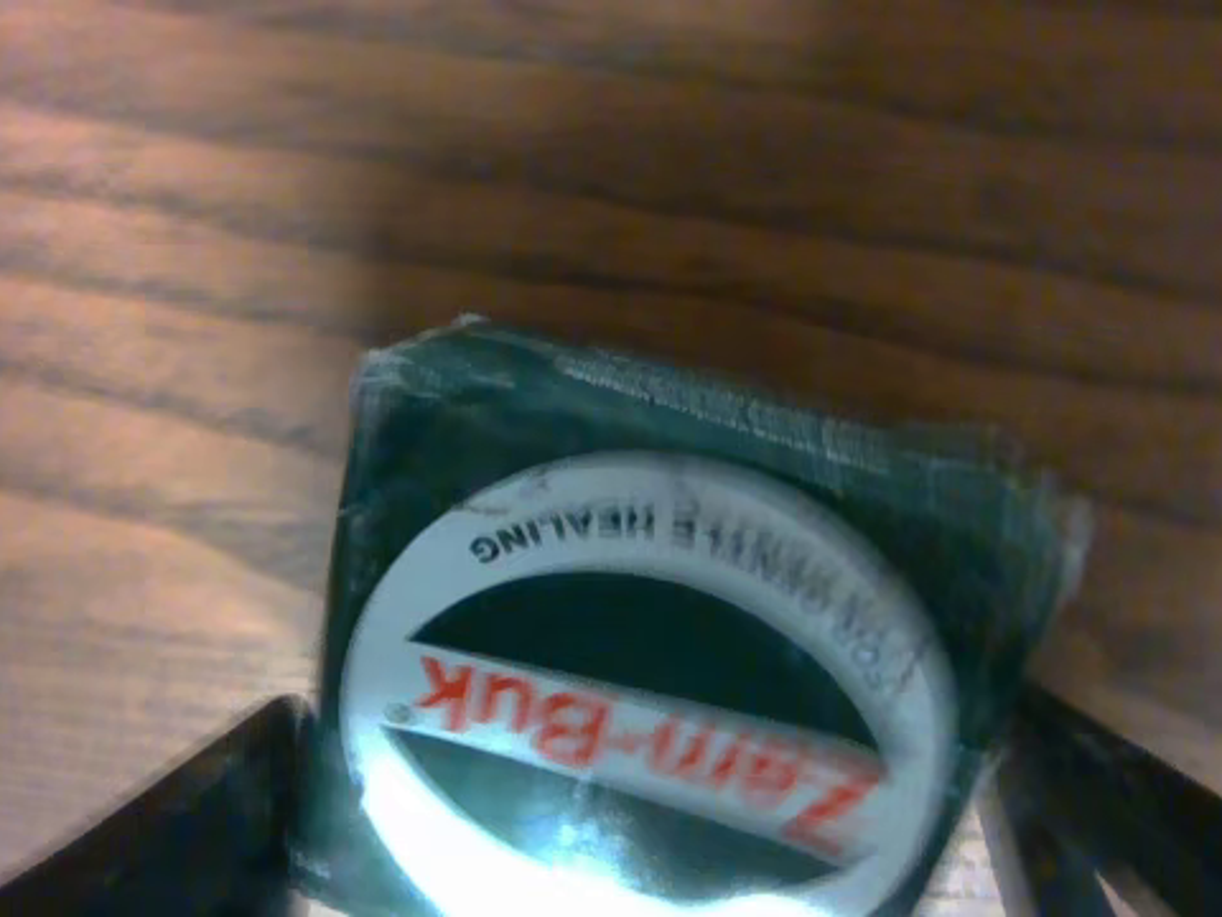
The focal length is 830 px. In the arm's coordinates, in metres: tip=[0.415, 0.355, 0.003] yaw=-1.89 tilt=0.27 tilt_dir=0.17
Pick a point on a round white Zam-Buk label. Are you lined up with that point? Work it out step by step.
Round white Zam-Buk label: at (647, 678)
Where the gripper would land: (624, 757)
Error right in the image ~ 0.004 m
Error up in the image ~ 0.018 m
Image right, in the arm's axes = (cos(yaw), sin(yaw)) = (cos(-1.89), sin(-1.89)) = (-0.314, -0.949)
Image up, in the arm's axes = (-sin(yaw), cos(yaw)) = (0.949, -0.314)
Move = error right * image right + error up * image up = 0.004 * (-0.314, -0.949) + 0.018 * (0.949, -0.314) = (0.016, -0.009) m
Target = tip + move = (0.415, 0.355) + (0.016, -0.009) = (0.431, 0.346) m
Distance to move = sqrt(0.016**2 + (-0.009)**2) = 0.018 m
Lined up (within 0.02 m)? 0.018 < 0.02, so yes
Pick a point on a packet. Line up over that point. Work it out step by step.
Packet: at (698, 594)
Where the gripper would land: (624, 757)
Error right in the image ~ 0.009 m
Error up in the image ~ 0.026 m
Image right, in the arm's axes = (cos(yaw), sin(yaw)) = (cos(-1.89), sin(-1.89)) = (-0.314, -0.949)
Image up, in the arm's axes = (-sin(yaw), cos(yaw)) = (0.949, -0.314)
Move = error right * image right + error up * image up = 0.009 * (-0.314, -0.949) + 0.026 * (0.949, -0.314) = (0.022, -0.017) m
Target = tip + move = (0.415, 0.355) + (0.022, -0.017) = (0.437, 0.338) m
Distance to move = sqrt(0.022**2 + (-0.017)**2) = 0.028 m
Lined up before moving (within 0.02 m)? 0.028 >= 0.02, so no
